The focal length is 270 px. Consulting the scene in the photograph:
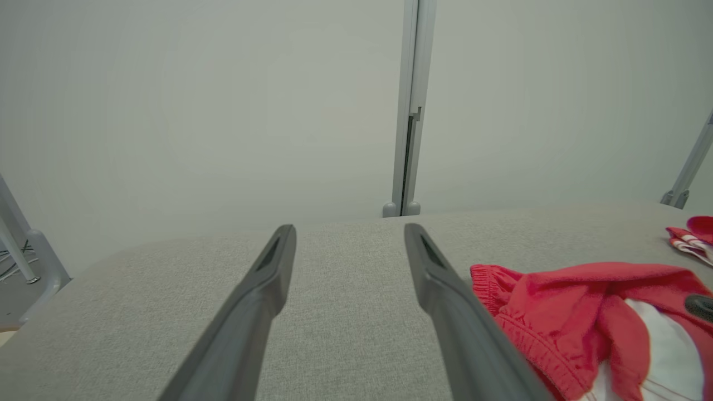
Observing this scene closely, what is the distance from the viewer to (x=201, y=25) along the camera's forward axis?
545 millimetres

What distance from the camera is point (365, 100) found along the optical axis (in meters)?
0.664

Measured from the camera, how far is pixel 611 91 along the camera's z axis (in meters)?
0.724

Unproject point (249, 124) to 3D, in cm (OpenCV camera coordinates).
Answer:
(-25.3, -21.2, 65.0)

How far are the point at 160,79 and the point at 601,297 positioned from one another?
2.645 feet

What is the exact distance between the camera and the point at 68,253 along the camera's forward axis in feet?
2.387

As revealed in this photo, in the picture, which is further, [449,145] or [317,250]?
[449,145]

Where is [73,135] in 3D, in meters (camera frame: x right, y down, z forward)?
(-0.646, -0.180, 0.596)

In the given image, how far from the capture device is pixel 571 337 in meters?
0.187

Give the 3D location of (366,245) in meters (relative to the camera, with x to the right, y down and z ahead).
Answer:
(0.014, 0.045, 0.382)

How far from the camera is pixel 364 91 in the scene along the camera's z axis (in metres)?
0.654

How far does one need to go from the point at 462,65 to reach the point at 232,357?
0.766 m

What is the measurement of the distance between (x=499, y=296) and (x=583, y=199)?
2.965 ft

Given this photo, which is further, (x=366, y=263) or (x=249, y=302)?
(x=366, y=263)

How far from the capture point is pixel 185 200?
71.2 cm

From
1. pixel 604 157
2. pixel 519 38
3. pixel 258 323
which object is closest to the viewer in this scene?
pixel 258 323

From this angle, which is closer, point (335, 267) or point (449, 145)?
point (335, 267)

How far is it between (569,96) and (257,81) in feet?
2.641

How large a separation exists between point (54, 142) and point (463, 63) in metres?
0.976

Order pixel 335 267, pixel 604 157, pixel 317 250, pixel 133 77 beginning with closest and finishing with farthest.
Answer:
1. pixel 335 267
2. pixel 317 250
3. pixel 133 77
4. pixel 604 157

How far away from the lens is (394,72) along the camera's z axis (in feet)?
2.114

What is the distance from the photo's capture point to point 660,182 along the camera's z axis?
89.9 cm

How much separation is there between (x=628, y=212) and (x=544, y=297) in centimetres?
44.1
